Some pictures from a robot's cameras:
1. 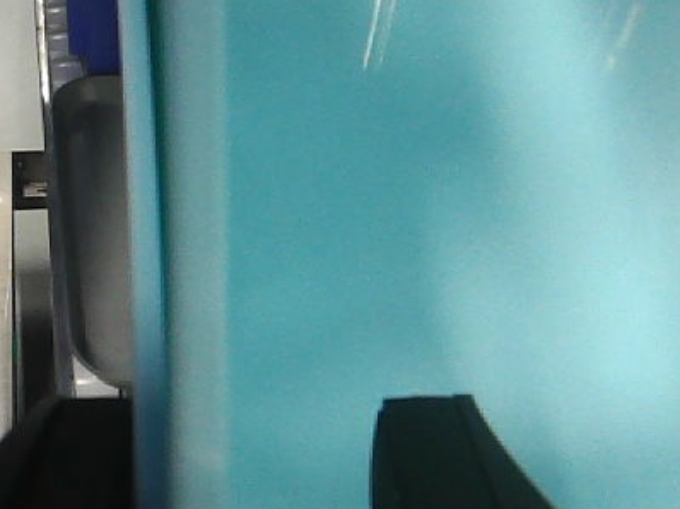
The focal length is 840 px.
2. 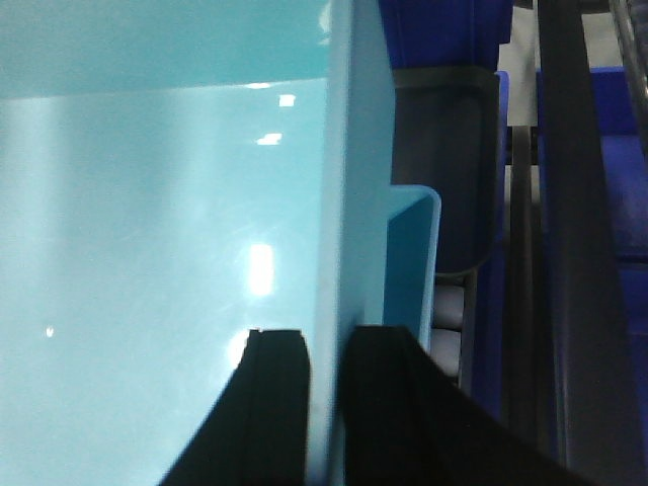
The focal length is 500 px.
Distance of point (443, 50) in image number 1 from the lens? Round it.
Approximately 0.21 metres.
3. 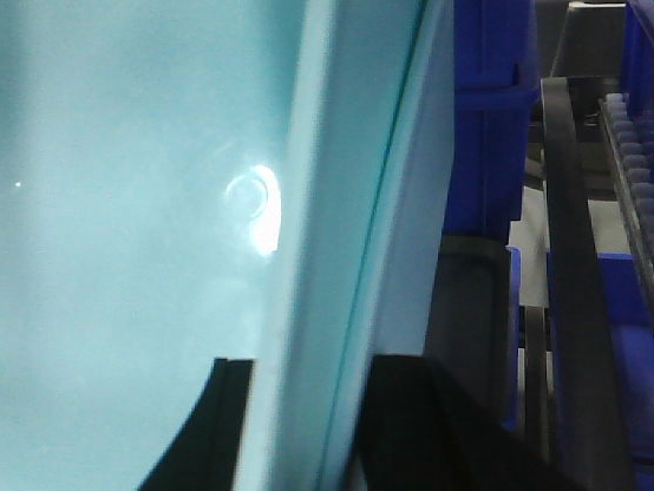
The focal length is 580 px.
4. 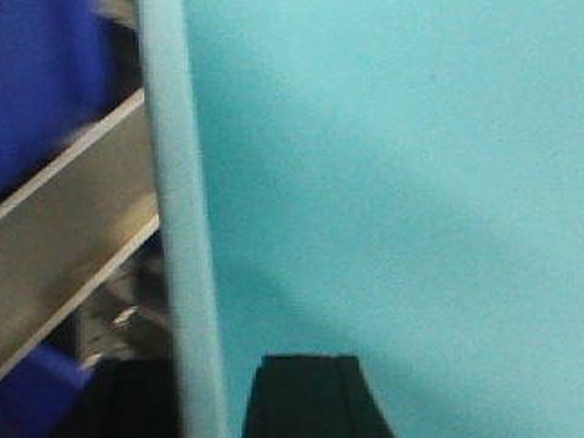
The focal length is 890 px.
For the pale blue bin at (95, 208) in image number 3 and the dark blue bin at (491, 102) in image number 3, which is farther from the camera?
The dark blue bin.
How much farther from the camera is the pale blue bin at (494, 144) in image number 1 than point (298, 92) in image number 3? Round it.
0.13 metres.
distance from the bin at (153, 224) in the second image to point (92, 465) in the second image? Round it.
Approximately 0.10 metres.
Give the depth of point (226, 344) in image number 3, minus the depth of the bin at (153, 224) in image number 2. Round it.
-0.03 metres.
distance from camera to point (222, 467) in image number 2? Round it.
Approximately 0.07 metres.
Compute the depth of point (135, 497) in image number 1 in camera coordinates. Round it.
Approximately 0.09 metres.
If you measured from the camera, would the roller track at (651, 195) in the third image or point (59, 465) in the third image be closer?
Point (59, 465) in the third image.
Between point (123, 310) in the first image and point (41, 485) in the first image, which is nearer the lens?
Point (41, 485) in the first image.
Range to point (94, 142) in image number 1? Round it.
Approximately 0.53 metres.
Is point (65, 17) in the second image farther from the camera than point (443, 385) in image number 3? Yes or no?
Yes.
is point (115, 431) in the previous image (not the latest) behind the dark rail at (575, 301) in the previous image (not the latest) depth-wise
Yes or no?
No.
